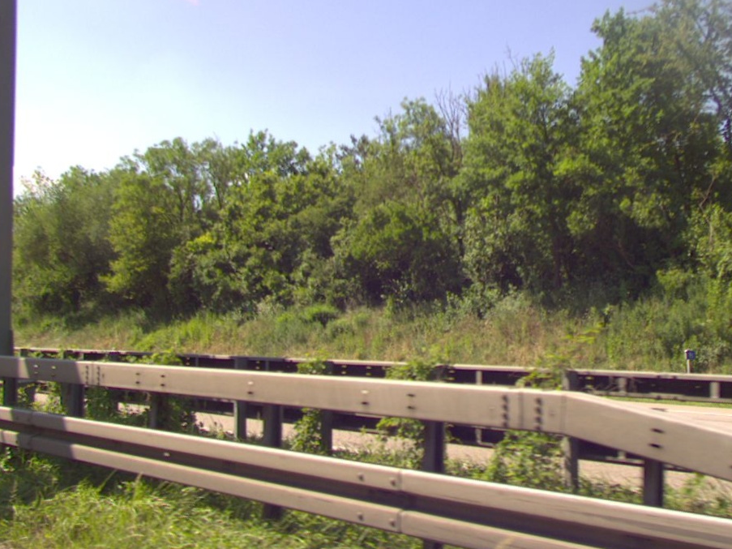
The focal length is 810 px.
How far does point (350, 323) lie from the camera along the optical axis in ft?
133

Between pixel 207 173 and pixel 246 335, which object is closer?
pixel 246 335

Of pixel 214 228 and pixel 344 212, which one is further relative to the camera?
pixel 214 228

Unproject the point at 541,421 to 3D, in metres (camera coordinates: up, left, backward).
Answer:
(-2.72, -3.33, -15.15)

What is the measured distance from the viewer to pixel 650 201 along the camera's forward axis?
102ft

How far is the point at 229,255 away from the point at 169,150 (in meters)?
12.2

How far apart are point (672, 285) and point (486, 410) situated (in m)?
14.2

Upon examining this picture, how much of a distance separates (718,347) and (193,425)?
1913 cm

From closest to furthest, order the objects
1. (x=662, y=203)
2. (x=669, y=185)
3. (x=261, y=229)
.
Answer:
(x=662, y=203), (x=669, y=185), (x=261, y=229)

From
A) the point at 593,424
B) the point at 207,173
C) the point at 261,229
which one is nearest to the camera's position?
the point at 593,424

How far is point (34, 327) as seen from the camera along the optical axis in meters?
63.3

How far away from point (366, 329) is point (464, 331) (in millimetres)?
5957

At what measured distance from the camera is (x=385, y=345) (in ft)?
117

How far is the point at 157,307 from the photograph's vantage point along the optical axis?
177 feet

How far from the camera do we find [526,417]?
16093 mm

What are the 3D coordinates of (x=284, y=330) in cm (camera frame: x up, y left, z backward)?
(-273, 410, -4083)

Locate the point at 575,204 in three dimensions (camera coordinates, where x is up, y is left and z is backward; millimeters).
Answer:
(2633, -8146, -31247)

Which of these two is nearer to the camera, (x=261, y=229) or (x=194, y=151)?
(x=261, y=229)

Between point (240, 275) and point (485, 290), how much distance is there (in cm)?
1778

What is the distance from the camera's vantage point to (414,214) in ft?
129

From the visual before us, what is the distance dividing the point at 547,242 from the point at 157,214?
97.1ft

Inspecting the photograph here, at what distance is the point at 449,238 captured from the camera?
4040 cm

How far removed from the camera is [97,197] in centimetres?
5874
